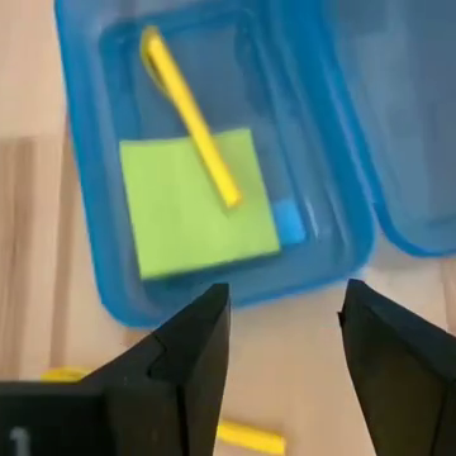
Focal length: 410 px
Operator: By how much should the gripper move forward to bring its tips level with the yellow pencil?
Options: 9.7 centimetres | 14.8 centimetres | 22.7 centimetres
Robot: 14.8 centimetres
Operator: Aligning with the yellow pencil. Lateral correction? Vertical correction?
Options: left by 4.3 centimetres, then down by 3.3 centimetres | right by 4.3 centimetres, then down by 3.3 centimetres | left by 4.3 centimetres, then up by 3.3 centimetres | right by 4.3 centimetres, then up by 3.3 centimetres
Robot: left by 4.3 centimetres, then up by 3.3 centimetres
